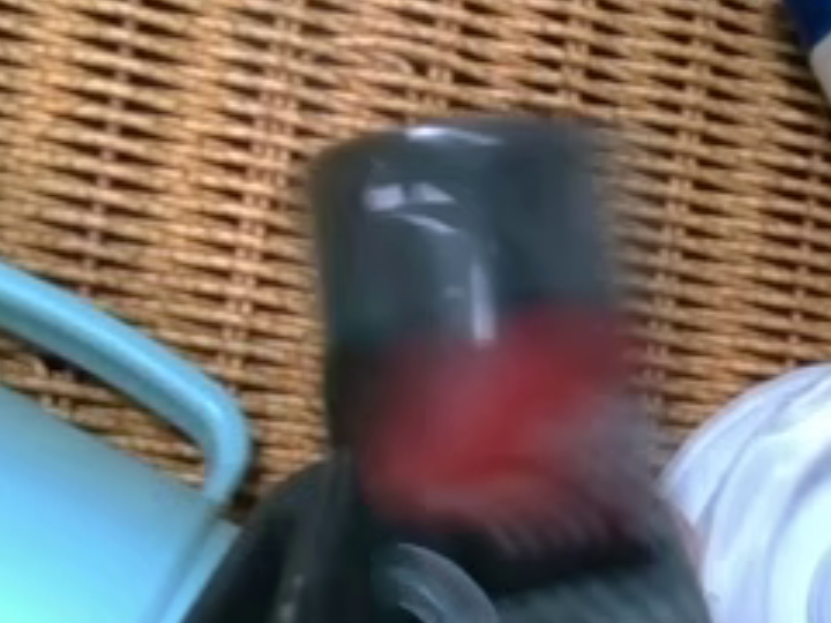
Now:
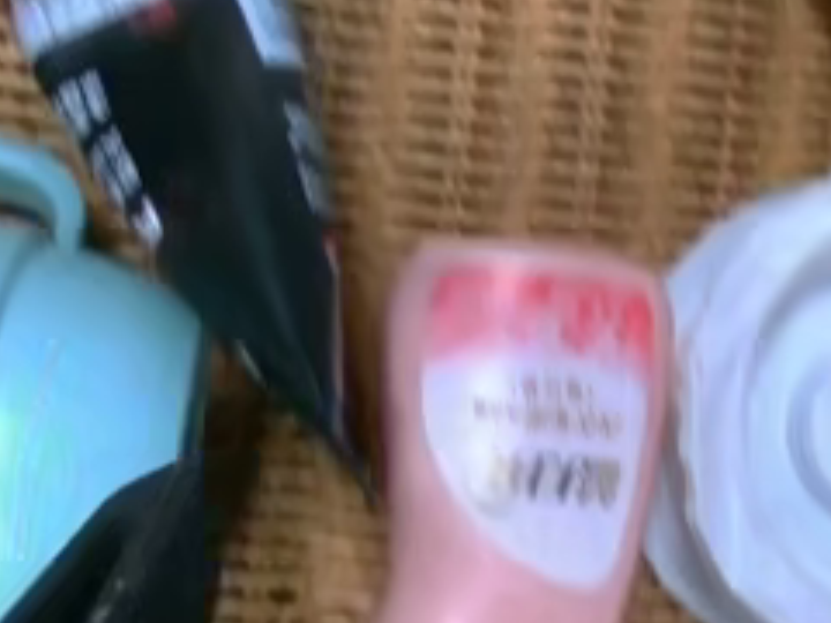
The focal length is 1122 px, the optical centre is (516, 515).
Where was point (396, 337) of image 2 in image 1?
hidden
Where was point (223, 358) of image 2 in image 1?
hidden
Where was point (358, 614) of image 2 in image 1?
out of view
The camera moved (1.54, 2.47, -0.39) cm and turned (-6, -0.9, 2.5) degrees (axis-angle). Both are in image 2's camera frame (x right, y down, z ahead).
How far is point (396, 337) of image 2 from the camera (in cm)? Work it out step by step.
Match in image 1: hidden, so can't triangulate
Depth by eye ≈ 20.4 cm
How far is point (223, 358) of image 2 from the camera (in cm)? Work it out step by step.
Match in image 1: hidden, so can't triangulate
Depth by eye ≈ 21.9 cm
